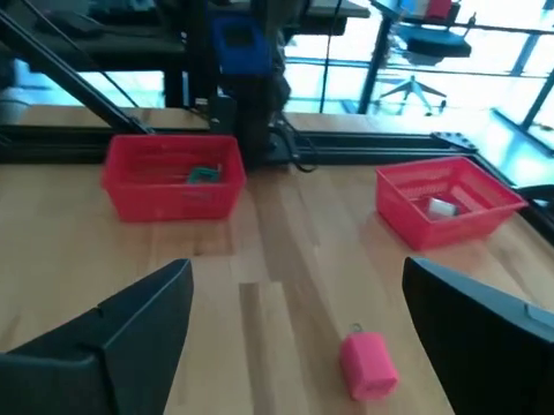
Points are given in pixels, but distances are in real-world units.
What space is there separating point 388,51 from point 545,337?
2925mm

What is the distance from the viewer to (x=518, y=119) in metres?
3.10

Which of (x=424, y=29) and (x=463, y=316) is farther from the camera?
(x=424, y=29)

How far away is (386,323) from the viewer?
359 mm

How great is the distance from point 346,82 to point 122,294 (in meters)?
3.28

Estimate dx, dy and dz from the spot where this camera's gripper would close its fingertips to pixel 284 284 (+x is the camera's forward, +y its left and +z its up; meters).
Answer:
(0.273, 0.001, -0.060)

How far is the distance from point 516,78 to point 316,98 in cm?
199.9

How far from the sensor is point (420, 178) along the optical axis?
512mm

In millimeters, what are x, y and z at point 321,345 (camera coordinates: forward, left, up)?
(332, -39, -122)

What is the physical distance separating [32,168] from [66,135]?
0.07m

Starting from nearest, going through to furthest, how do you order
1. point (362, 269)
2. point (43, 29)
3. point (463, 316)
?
point (463, 316) → point (362, 269) → point (43, 29)

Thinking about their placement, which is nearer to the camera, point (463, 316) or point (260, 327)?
point (463, 316)

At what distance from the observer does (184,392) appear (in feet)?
0.94

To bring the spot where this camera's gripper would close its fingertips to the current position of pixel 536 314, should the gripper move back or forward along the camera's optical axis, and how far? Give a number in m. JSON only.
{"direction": "back", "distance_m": 0.038}

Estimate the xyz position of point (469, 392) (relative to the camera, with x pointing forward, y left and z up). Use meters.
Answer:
(0.079, -0.041, -0.039)

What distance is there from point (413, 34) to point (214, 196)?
8.901 ft

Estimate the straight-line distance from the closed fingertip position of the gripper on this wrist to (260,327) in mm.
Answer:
248

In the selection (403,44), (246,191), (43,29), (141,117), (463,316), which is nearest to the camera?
(463,316)

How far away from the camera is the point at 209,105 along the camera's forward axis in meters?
0.64

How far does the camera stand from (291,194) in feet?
1.66

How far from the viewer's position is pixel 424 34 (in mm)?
2642

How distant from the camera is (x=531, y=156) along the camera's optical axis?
262.1 centimetres

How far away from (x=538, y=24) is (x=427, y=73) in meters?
0.87

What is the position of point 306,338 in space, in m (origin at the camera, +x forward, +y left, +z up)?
(0.336, -0.026, -0.117)

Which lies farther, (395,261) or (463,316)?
(395,261)

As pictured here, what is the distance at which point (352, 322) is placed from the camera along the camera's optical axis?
0.36 meters

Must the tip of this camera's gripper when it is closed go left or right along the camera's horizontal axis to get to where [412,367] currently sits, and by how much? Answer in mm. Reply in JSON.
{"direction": "right", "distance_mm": 109}
